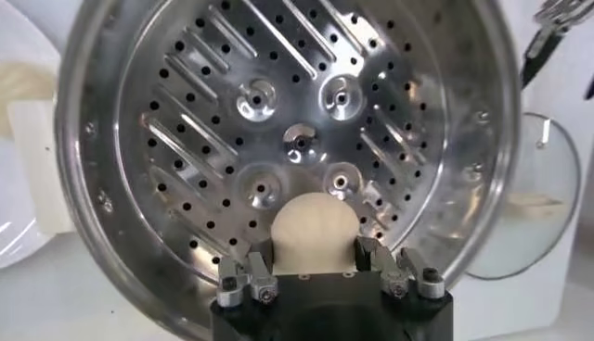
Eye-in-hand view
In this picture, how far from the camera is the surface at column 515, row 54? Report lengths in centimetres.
21.3cm
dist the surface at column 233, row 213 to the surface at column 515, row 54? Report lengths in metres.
0.247m
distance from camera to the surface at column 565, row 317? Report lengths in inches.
24.9in
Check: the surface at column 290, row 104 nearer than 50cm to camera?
yes
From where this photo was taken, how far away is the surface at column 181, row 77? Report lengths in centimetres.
23.0cm
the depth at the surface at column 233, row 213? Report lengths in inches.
10.5in
